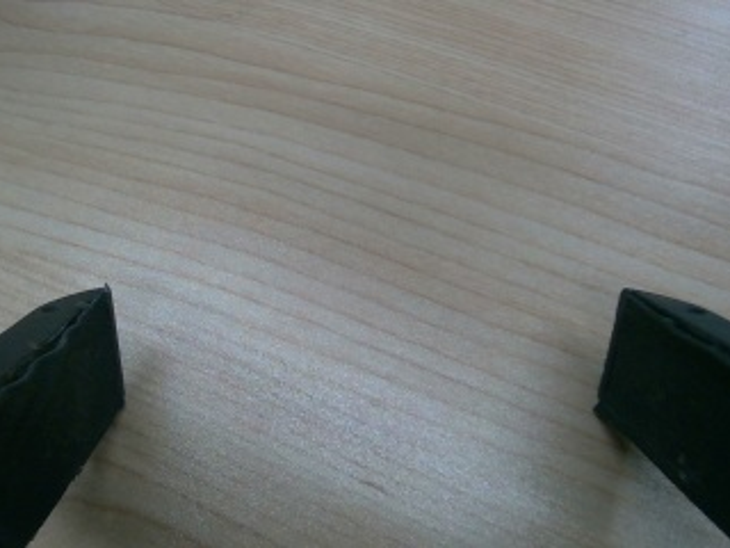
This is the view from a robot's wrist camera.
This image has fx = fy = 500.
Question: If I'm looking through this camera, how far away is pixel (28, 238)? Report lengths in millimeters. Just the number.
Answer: 107

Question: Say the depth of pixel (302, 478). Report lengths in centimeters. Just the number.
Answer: 9.0

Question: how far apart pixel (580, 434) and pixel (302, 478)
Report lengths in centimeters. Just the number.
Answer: 5.3

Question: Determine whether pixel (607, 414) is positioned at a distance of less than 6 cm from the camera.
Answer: no

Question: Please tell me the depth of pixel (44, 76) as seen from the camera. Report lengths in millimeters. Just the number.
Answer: 129

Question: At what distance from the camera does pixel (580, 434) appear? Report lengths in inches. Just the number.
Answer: 3.9

